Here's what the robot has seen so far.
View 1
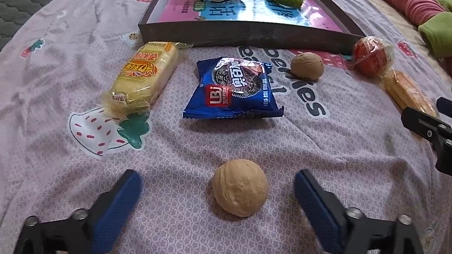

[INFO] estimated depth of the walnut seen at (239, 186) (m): 0.105
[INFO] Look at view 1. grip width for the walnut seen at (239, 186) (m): 0.032
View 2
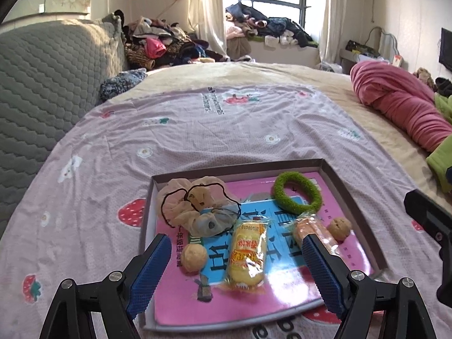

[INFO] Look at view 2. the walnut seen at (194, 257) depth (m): 0.203
